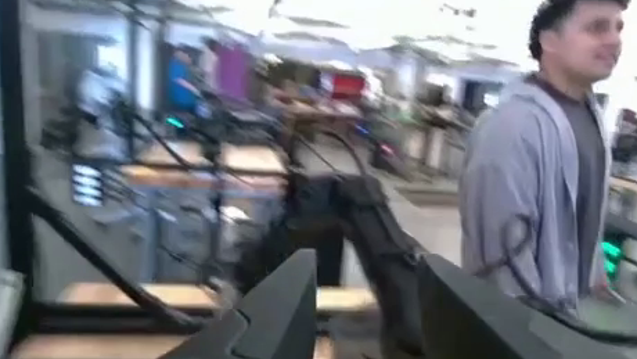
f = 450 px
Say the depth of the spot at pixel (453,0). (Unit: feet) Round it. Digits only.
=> 16
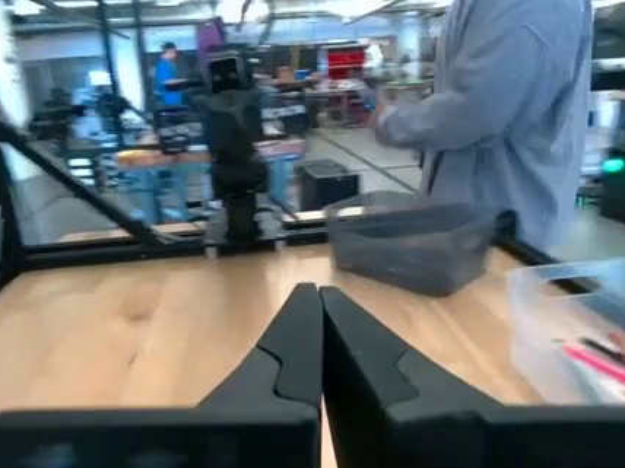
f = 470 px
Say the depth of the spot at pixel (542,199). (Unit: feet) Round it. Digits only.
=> 3
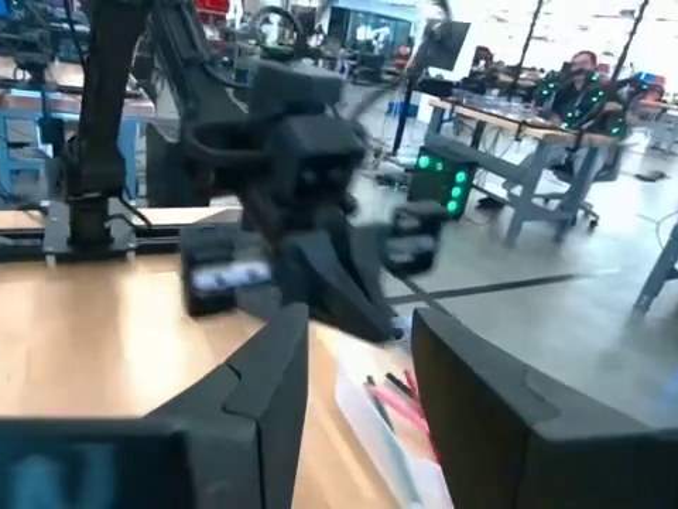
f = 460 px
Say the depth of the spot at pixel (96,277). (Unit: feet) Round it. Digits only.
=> 2
